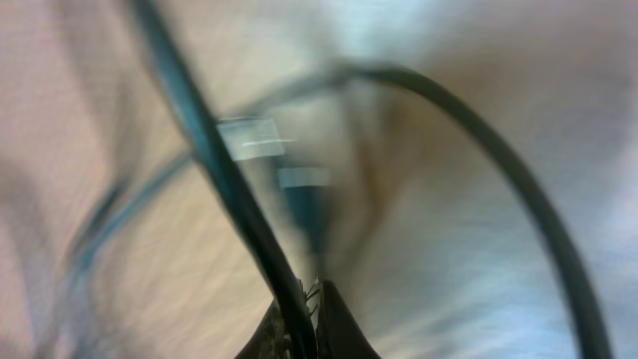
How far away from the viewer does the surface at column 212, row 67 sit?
10.9 centimeters.
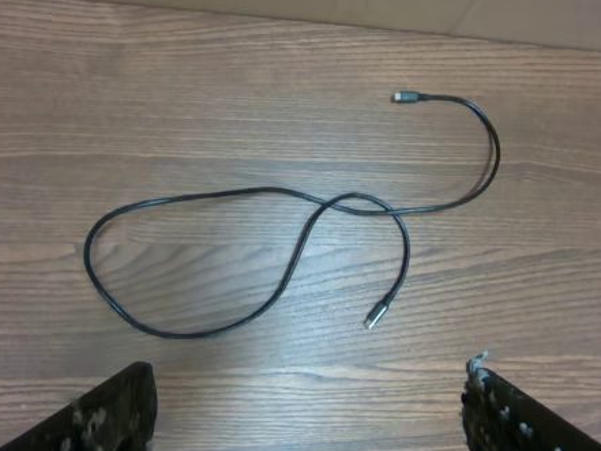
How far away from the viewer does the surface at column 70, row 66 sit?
45.4 centimeters.
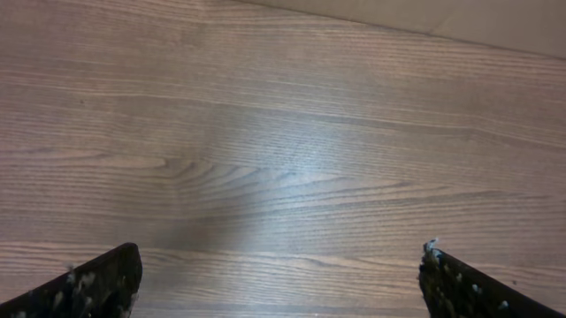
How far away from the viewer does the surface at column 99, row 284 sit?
7.5 centimeters.
